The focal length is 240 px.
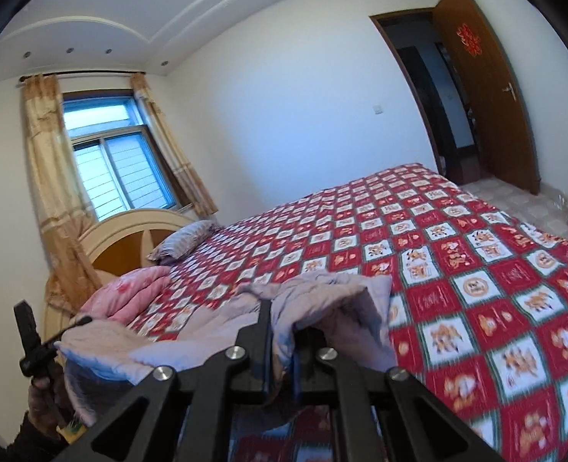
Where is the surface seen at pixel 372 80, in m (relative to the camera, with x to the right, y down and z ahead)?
(0.809, -1.377, 1.748)

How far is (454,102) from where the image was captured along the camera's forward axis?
2321mm

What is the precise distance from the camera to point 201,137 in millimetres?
2321

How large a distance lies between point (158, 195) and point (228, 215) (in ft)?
2.603

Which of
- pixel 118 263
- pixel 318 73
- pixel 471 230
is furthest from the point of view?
pixel 318 73

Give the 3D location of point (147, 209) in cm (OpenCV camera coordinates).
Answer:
(-110.7, -19.4, 171.7)

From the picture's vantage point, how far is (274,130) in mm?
2128

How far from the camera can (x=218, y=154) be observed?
2.338 m

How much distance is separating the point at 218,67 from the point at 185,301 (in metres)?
2.330

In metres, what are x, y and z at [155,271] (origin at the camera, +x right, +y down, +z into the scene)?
(-0.682, 0.204, 1.126)

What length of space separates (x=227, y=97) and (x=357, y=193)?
174.2 cm

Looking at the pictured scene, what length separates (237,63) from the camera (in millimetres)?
1959

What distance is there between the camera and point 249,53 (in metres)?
1.898

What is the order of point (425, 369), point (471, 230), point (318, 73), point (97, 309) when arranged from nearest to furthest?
point (425, 369)
point (471, 230)
point (97, 309)
point (318, 73)

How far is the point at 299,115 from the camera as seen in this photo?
202.6cm

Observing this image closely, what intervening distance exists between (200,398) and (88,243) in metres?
1.716

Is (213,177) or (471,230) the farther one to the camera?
(213,177)

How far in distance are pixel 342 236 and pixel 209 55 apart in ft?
8.072

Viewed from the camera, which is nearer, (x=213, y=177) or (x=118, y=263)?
(x=118, y=263)

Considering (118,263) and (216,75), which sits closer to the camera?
(118,263)

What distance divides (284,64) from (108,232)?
208.5cm

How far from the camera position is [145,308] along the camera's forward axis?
966 millimetres

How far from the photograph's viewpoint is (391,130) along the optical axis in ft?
6.057
